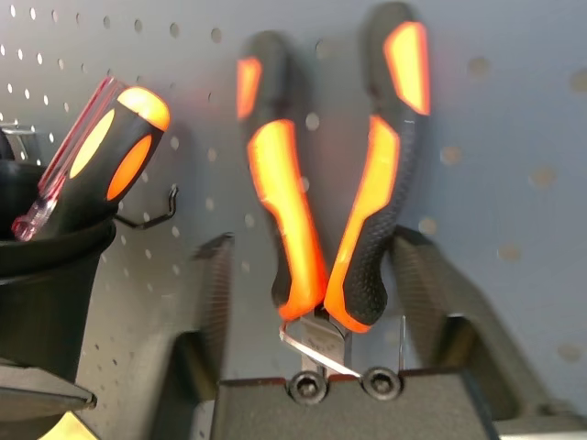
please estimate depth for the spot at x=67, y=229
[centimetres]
approx. 15.0 cm
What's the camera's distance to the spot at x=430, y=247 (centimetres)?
approx. 11.4 cm
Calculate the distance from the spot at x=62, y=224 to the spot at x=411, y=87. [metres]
approx. 0.144 m
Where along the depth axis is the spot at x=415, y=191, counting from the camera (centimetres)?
approx. 12.6 cm
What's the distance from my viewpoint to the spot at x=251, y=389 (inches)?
approx. 2.7 in
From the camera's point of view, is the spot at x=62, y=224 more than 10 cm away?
yes
